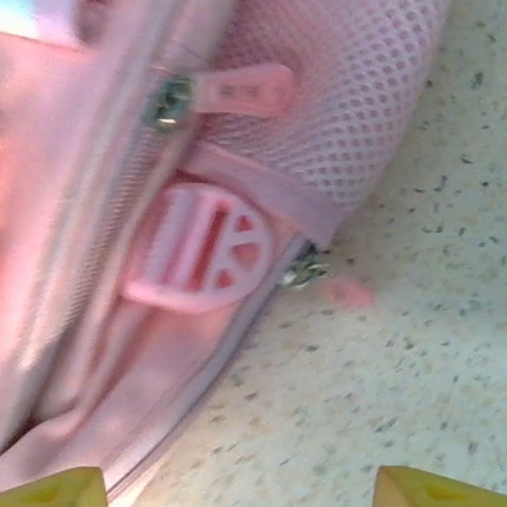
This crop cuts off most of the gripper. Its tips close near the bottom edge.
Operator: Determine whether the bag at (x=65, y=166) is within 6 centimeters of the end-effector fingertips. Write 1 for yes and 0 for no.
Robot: 0
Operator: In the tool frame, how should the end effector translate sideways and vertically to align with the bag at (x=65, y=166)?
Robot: 4.1 centimeters to the left; 4.2 centimeters up
